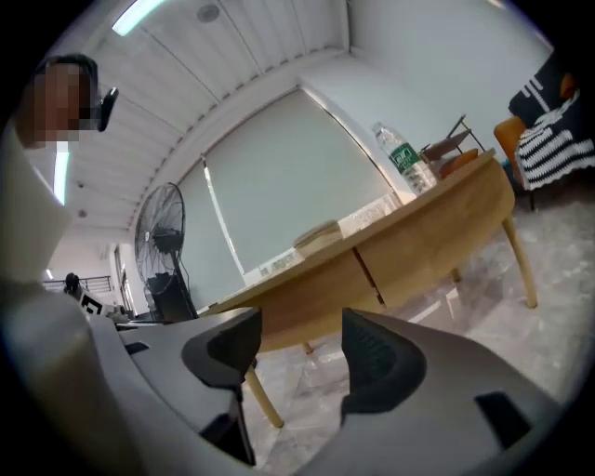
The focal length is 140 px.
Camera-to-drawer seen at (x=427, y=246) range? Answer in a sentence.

From the viewpoint of this photo, the drawer seen at (x=427, y=246) is 0.18 meters away.

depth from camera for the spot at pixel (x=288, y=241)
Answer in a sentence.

The z-distance from the camera to the spot at pixel (x=288, y=241) is 1.43 meters.

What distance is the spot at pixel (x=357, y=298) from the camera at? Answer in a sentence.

The z-distance from the camera to the spot at pixel (x=357, y=298) is 0.21 meters.

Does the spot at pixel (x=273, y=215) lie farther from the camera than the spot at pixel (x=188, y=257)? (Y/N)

N

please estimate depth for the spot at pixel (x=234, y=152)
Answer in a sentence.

The depth at the spot at pixel (x=234, y=152) is 1.70 meters.

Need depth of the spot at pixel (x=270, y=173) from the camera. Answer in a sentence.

From where the picture was taken, the spot at pixel (x=270, y=173) is about 1.53 meters away.

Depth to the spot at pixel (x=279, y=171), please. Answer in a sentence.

From where the picture was taken, the spot at pixel (x=279, y=171) is about 1.51 meters away.

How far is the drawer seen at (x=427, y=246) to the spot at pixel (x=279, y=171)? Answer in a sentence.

A string stretched from the drawer seen at (x=427, y=246) to the spot at pixel (x=279, y=171) would measure 1.60 meters.

